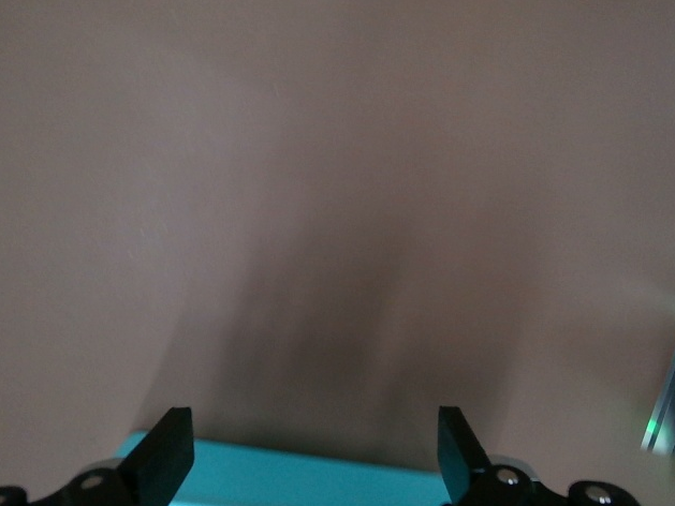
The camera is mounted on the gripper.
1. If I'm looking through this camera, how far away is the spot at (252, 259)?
14 inches
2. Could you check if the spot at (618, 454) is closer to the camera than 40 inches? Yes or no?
yes
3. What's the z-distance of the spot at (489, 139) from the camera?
16 inches
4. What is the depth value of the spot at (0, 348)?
12 inches
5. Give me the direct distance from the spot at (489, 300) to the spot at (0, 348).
16 inches
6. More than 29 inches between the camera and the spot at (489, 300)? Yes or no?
no
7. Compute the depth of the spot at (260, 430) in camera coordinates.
14 inches
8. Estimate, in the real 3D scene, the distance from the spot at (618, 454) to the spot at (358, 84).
19 inches
